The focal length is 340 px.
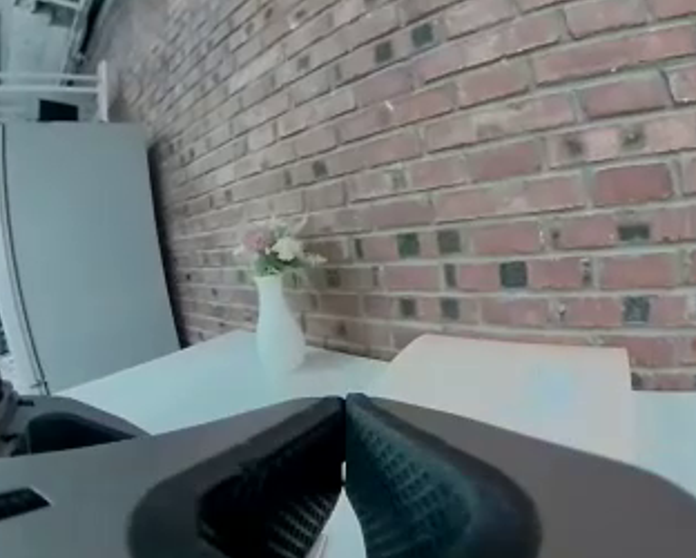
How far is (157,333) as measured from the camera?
1.197 m

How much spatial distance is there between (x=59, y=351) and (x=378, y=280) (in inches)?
41.83

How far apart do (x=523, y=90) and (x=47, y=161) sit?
132.8 cm

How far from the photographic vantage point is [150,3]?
1083 millimetres

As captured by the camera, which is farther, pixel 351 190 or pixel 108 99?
pixel 108 99

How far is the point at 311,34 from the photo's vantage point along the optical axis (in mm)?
626

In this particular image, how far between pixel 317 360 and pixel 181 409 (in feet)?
1.000

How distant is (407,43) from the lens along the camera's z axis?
0.511m

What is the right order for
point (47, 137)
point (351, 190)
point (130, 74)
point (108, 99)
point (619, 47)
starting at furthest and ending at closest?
point (108, 99) → point (130, 74) → point (47, 137) → point (351, 190) → point (619, 47)

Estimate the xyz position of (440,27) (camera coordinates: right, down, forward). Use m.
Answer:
(0.162, -0.421, 0.469)

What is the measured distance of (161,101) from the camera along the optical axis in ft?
3.680

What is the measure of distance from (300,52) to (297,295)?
585 millimetres

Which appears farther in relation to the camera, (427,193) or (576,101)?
(427,193)

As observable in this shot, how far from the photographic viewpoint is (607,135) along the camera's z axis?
1.242 feet

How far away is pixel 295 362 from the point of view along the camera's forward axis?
2.392 feet

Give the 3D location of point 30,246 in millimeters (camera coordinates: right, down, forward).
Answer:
(-1005, -68, 833)

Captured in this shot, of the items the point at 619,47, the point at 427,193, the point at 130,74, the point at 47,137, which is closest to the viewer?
the point at 619,47

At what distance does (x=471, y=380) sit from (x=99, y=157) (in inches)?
51.07

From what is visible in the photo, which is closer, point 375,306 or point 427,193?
point 427,193

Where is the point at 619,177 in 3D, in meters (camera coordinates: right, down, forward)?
(0.381, -0.130, 0.386)

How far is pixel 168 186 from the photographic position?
1198 mm

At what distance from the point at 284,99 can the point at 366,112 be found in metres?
0.249

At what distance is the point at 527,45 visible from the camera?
1.319 feet
